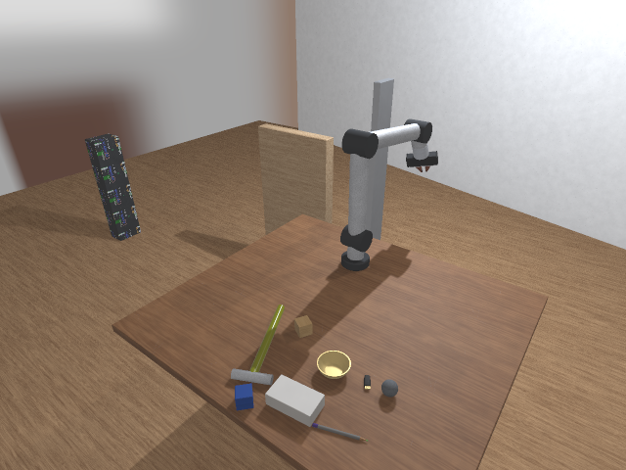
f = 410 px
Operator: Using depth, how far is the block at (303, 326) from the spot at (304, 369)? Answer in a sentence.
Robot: That's roughly 13.5 cm.
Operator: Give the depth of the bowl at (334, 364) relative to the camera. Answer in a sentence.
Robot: Its depth is about 115.1 cm.
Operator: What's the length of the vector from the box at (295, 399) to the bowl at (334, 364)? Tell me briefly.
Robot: Roughly 17.9 cm.
